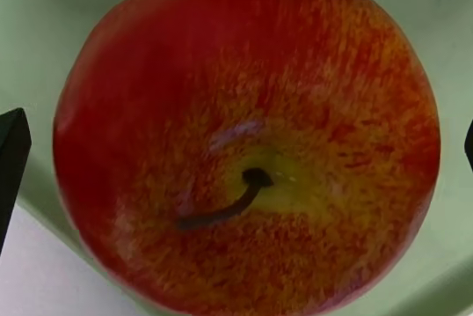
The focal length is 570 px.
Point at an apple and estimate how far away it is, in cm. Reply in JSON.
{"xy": [248, 146], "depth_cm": 9.9}
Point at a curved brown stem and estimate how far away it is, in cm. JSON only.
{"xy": [256, 180], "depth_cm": 10.4}
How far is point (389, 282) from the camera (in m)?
0.19
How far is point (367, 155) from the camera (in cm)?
9.8
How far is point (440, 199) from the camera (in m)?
0.17
